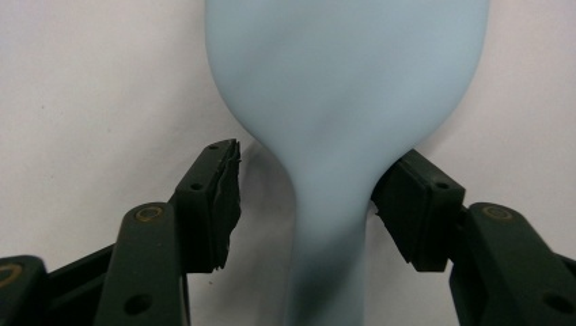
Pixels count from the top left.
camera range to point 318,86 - 0.069 meters
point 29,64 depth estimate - 0.115 meters
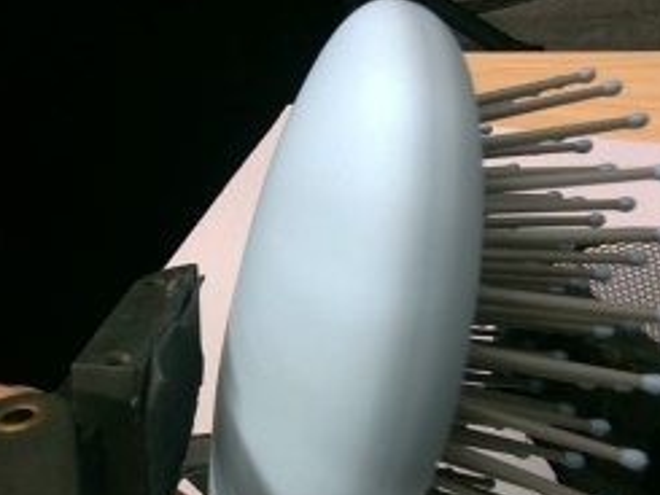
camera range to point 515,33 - 1.543 meters
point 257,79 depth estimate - 1.450 meters
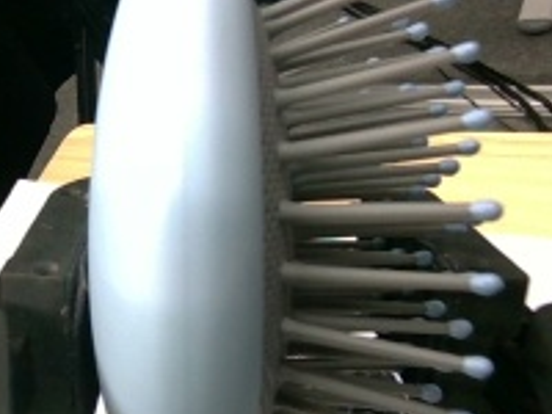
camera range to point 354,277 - 0.078 meters
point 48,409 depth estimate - 0.074 meters
